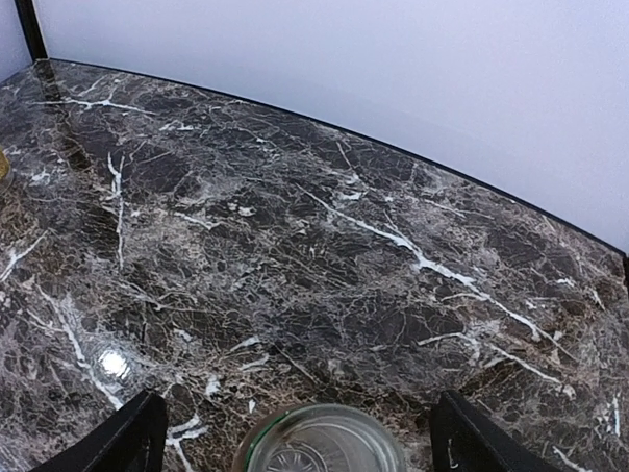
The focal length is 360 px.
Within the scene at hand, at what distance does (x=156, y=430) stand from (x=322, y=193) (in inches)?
11.33

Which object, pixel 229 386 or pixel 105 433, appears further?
pixel 229 386

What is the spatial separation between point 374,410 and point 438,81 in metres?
0.34

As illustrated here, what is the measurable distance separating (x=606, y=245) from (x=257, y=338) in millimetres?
461

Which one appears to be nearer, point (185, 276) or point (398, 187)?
point (185, 276)

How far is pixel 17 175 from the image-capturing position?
32.8 centimetres

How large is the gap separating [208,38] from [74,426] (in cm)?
47.4

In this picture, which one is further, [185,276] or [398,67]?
[398,67]

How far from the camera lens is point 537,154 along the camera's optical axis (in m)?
0.36

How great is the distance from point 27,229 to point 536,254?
54.1 cm

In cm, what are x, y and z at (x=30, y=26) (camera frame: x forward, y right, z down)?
(50.2, -60.6, -45.3)

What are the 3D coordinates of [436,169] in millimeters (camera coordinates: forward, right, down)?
(403, 146, -78)

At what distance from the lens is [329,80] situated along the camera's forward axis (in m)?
0.41

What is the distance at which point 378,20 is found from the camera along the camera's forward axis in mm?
334

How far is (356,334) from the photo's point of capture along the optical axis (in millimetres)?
266

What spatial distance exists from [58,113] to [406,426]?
0.58 metres

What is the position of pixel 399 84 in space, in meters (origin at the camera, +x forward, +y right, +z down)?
(0.381, 0.100, -0.174)

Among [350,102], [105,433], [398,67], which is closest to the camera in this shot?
[105,433]

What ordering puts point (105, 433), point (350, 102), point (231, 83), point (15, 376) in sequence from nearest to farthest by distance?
1. point (105, 433)
2. point (15, 376)
3. point (350, 102)
4. point (231, 83)

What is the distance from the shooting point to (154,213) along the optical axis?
12.48 inches

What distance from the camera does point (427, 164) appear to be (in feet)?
1.33

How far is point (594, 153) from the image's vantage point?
0.33 m

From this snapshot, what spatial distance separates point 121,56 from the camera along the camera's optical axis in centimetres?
50.3
